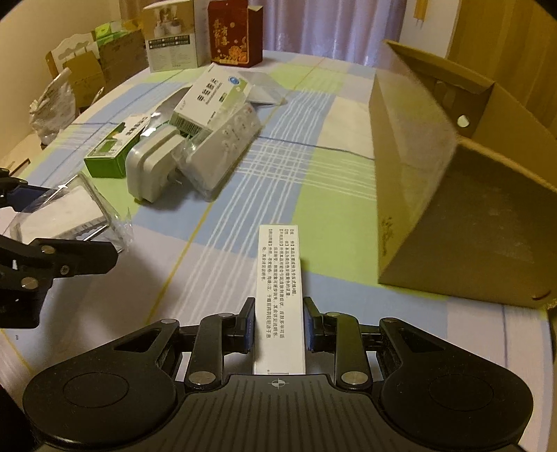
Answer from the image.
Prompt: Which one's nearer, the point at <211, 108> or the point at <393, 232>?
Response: point at <393, 232>

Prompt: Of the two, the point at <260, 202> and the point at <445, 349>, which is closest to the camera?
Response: point at <445, 349>

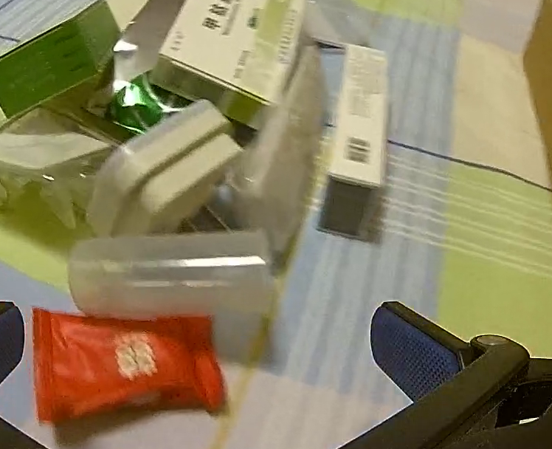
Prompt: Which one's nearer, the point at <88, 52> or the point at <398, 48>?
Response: point at <88, 52>

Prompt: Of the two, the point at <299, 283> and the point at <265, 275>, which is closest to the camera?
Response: point at <265, 275>

